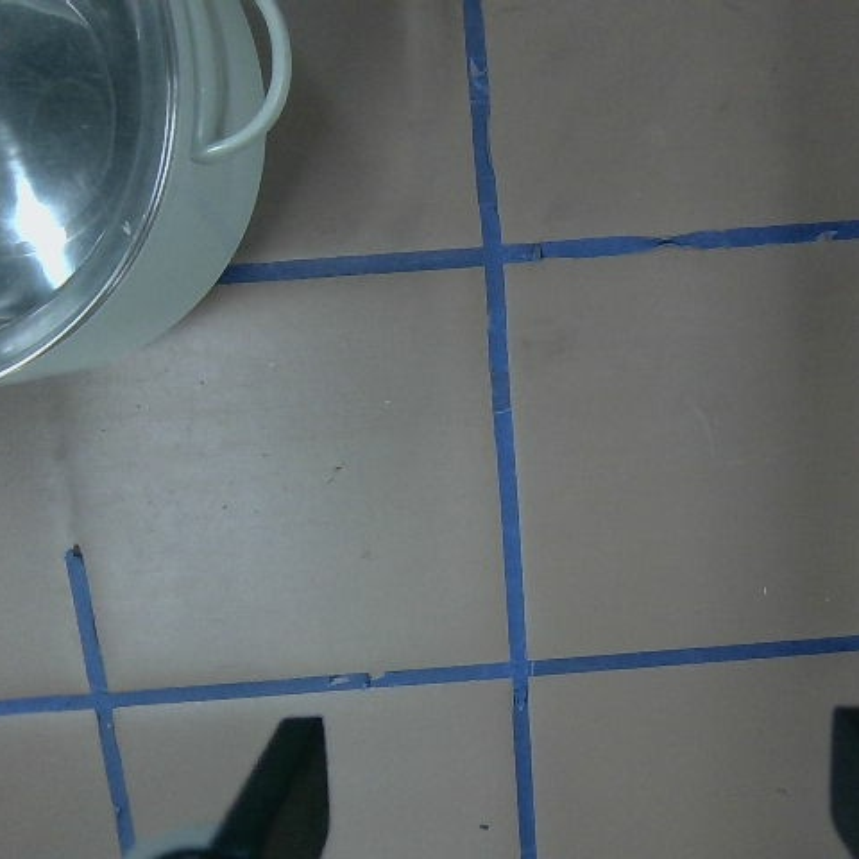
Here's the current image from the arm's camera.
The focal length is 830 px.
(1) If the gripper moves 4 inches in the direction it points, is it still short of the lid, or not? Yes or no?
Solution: yes
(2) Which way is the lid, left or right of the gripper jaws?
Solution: left
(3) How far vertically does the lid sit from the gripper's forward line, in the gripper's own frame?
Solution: up 7.4 inches
